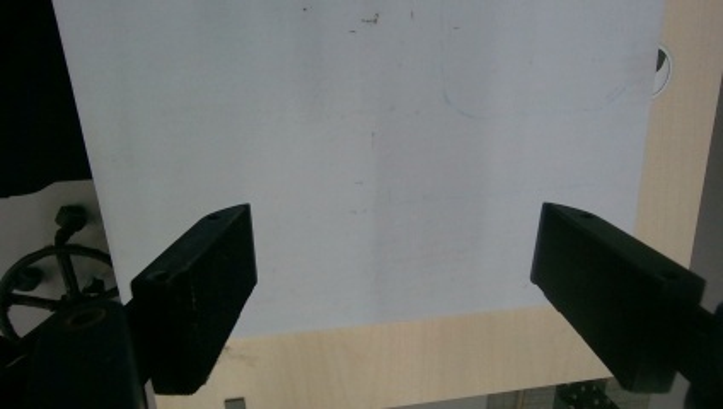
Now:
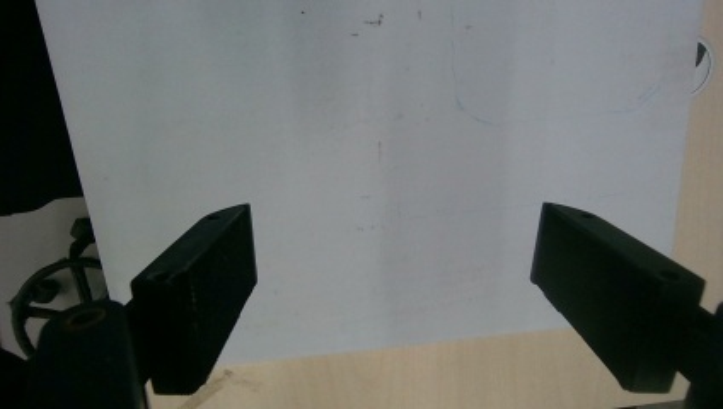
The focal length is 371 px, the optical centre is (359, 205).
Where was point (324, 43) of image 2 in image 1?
[324, 38]
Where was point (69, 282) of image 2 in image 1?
[53, 269]
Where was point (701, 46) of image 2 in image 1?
[662, 53]
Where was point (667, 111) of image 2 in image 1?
[631, 110]
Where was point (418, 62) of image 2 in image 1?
[410, 58]
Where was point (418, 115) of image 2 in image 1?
[409, 107]
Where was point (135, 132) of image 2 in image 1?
[143, 117]
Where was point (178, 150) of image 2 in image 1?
[184, 135]
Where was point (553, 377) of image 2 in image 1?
[527, 352]
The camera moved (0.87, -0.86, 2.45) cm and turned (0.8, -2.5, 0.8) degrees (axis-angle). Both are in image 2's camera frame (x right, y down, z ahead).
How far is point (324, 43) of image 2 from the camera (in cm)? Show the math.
Match in image 1: (324, 38)
Lens distortion: small
With the camera's turn undone = (324, 38) rotated by (-0.8, 2.5, -0.8) degrees = (338, 45)
Parallax in x = 338 - 324 = 14 px
Pixels from centre = 338 - 359 = -21 px
Depth = (focal length * move right - pixels from centre * move ahead) / parallax = (371 * 0.87 - (-21) * 2.45) / 14 = (322.77 - (-51.45)) / 14 = 374.22 / 14 = 26.7 cm
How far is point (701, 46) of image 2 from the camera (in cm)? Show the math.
Match in image 1: (662, 53)
Lens distortion: small
With the camera's turn undone = (662, 53) rotated by (-0.8, 2.5, -0.8) degrees = (686, 49)
Parallax in x = 686 - 701 = -15 px
Pixels from centre = 686 - 359 = 327 px
Depth = (focal length * move right - pixels from centre * move ahead) / parallax = (371 * 0.87 - 327 * 2.45) / (-15) = (322.77 - 801.15) / (-15) = -478.38 / (-15) = 31.9 cm
